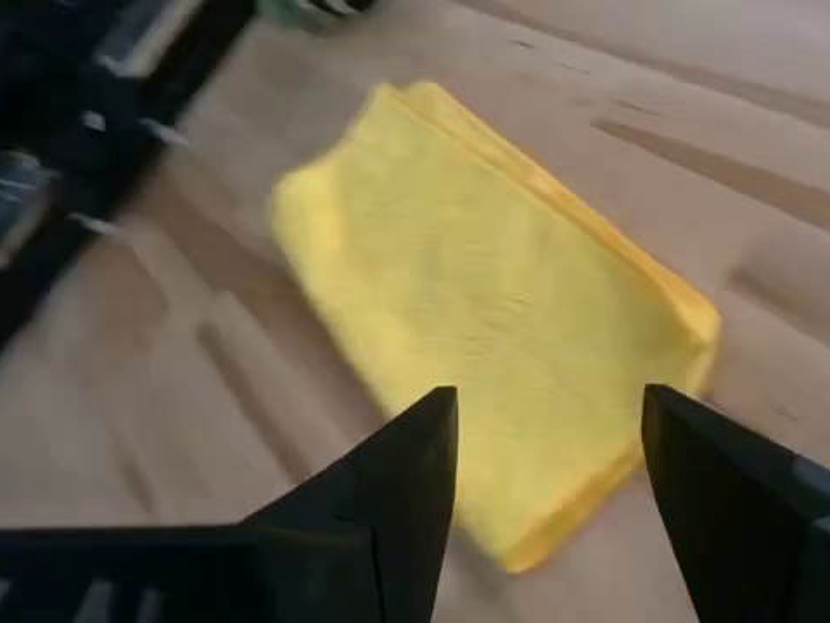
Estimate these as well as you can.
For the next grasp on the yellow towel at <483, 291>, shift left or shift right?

left

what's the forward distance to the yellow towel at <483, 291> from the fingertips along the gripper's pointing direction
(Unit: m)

0.196

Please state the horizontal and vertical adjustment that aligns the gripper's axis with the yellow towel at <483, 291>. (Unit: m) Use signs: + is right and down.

[-0.021, 0.041]

